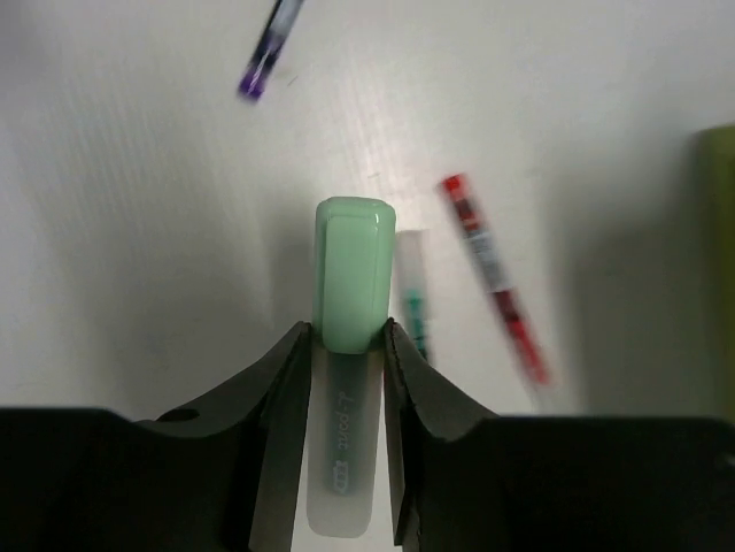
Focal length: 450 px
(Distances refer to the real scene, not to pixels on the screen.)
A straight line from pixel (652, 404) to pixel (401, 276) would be 17.4 cm long.
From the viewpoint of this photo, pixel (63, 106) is 18.5 cm away.
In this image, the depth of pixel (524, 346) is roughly 23.9 cm.
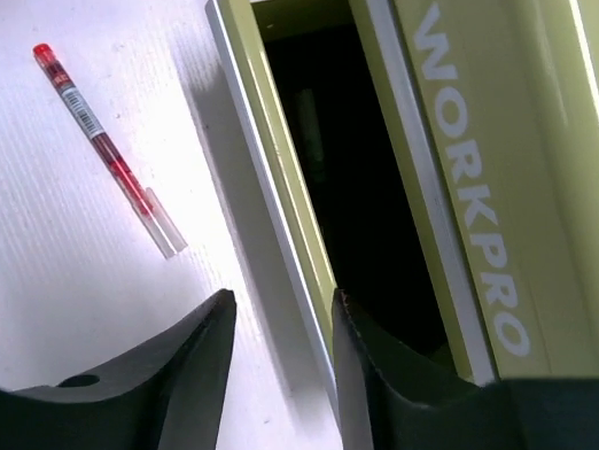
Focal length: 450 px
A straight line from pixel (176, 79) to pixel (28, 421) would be 27.5 cm long.
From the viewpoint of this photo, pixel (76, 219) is 26.8 cm away.
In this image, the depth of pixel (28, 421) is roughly 4.1 cm.
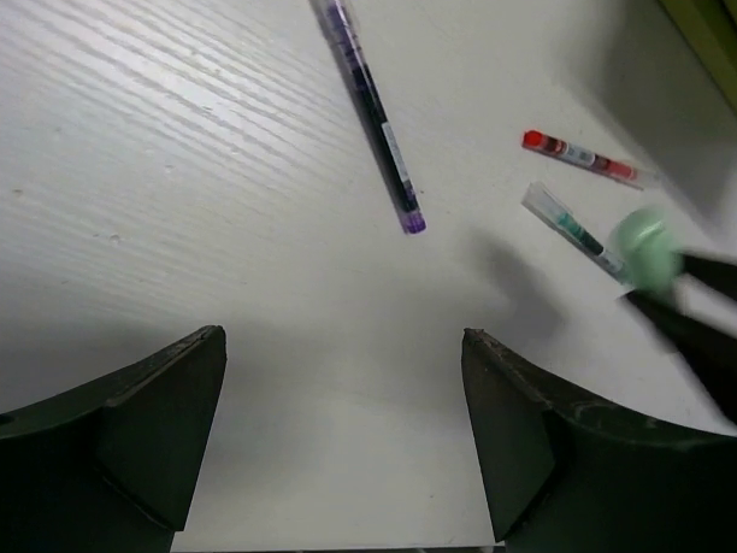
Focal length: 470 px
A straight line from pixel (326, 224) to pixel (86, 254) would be 10.2 cm long.
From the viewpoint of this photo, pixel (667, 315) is 22.1 cm away.
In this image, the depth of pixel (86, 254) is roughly 17.5 cm.
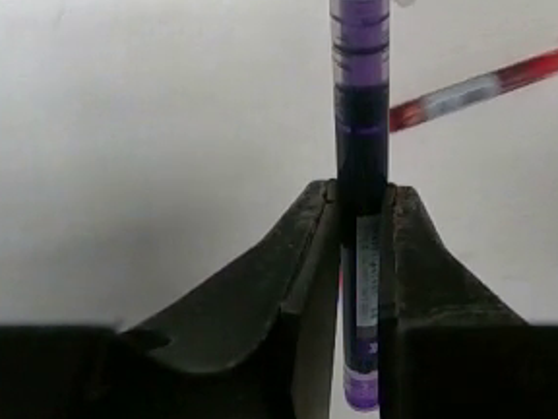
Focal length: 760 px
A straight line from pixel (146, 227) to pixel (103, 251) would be 1.5 cm long.
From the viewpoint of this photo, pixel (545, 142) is 30.1 cm away.
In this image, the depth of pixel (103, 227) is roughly 26.6 cm.
